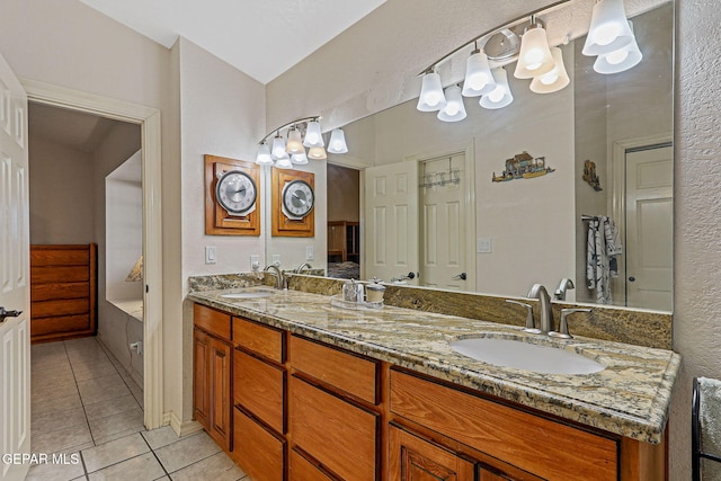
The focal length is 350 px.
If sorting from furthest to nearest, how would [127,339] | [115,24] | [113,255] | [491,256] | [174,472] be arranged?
[113,255] > [127,339] > [115,24] > [174,472] > [491,256]

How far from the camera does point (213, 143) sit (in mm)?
2404

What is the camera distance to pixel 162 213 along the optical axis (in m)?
2.36

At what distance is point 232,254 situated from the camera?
2.50 meters

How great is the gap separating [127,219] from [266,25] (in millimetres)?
3144

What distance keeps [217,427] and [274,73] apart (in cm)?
235

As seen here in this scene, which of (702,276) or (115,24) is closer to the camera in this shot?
(702,276)

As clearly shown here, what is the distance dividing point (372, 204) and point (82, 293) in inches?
176

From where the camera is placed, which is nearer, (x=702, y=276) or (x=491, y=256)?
(x=702, y=276)

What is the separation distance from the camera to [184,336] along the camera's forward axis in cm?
229

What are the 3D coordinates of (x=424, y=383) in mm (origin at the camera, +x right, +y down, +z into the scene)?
(173, 389, 956)

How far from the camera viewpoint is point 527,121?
4.52ft

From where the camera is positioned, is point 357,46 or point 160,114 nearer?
point 357,46

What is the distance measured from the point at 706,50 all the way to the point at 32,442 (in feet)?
11.6

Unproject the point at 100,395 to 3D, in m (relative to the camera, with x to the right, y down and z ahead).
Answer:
(-2.01, 1.20, 2.72)

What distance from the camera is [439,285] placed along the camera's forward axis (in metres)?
1.64

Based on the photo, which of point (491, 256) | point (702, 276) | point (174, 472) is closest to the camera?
point (702, 276)

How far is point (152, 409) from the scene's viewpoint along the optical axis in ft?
7.52

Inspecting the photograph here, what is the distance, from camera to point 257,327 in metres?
1.63

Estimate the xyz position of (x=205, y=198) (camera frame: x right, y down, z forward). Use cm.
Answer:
(-104, -28, 235)

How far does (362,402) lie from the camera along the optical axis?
1.13 m

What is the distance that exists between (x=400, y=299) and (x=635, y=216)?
3.28 feet

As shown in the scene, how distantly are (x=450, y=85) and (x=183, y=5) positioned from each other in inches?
64.0
